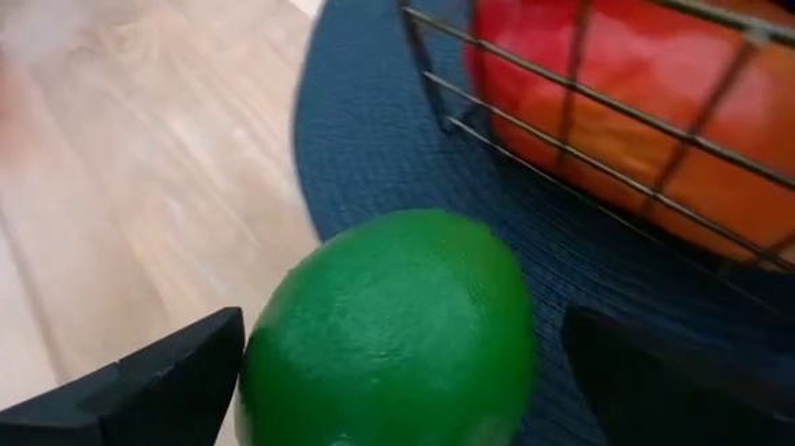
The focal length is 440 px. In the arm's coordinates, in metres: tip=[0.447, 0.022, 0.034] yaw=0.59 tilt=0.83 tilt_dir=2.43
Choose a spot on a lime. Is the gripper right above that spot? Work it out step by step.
Lime: at (391, 347)
Spot straight below the gripper: (402, 322)
Gap right in the image ≈ 0.002 m
Gap up in the image ≈ -0.011 m
Image right, in the arm's axes = (cos(yaw), sin(yaw)) = (cos(0.59), sin(0.59)) = (0.831, 0.556)
Image up, in the arm's axes = (-sin(yaw), cos(yaw)) = (-0.556, 0.831)
Move = gap right · image right + gap up · image up = 0.002 · (0.831, 0.556) + (-0.011) · (-0.556, 0.831) = (0.008, -0.008) m
New position = tip + move = (0.447, 0.022) + (0.008, -0.008) = (0.455, 0.014) m
Distance to move = √(0.008² + (-0.008)²) = 0.011 m
Lined up (within 0.02 m)? 0.011 < 0.02, so yes
